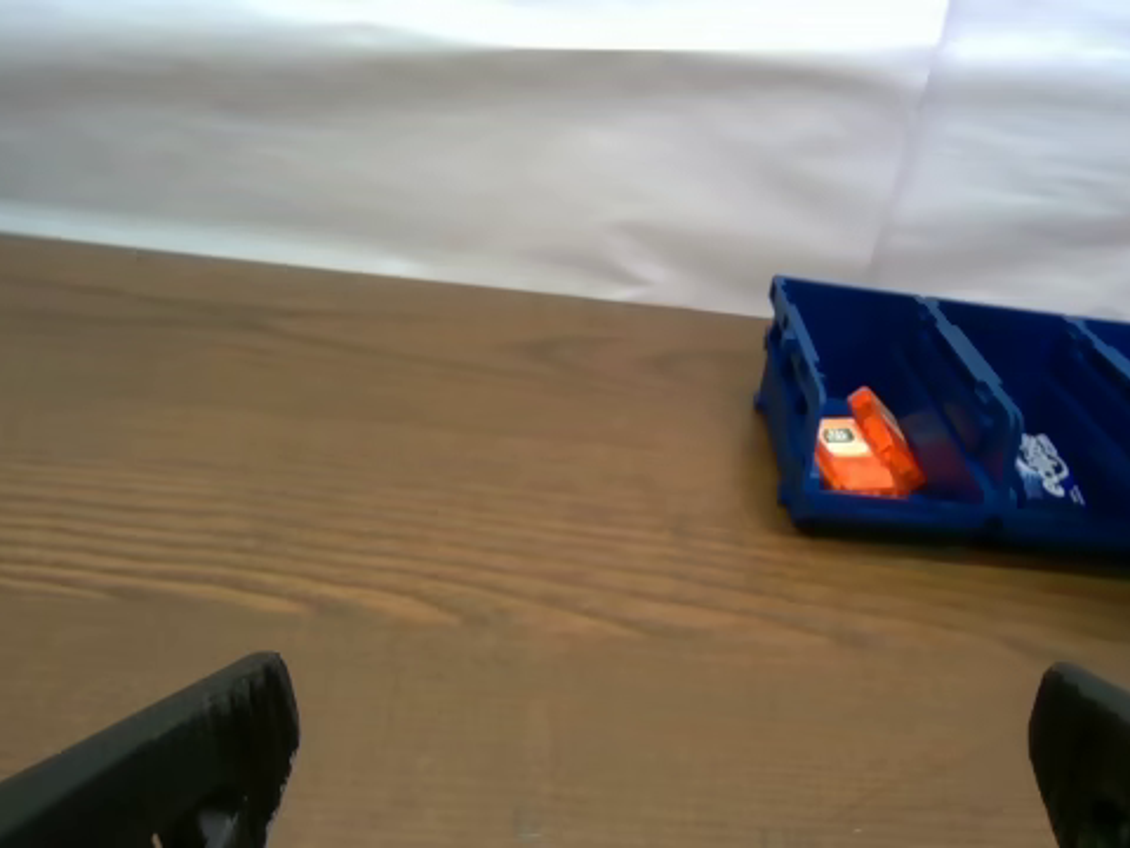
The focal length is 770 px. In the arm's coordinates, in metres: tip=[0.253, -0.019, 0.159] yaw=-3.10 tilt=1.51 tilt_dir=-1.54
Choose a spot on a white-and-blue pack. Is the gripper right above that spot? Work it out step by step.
White-and-blue pack: at (1041, 462)
Where the gripper would land: below the image
Gap right in the image ≈ 0.222 m
Gap up in the image ≈ 0.304 m
Image right, in the arm's axes = (cos(yaw), sin(yaw)) = (cos(-3.10), sin(-3.10)) = (-0.999, -0.042)
Image up, in the arm's axes = (-sin(yaw), cos(yaw)) = (0.042, -0.999)
Move = gap right * image right + gap up * image up = 0.222 * (-0.999, -0.042) + 0.304 * (0.042, -0.999) = (-0.209, -0.313) m
Goal = tip + move = (0.253, -0.019) + (-0.209, -0.313) = (0.044, -0.332) m
Length of the move = sqrt((-0.209)^2 + (-0.313)^2) = 0.376 m
Lined up (within 0.02 m)? 0.376 >= 0.02, so no
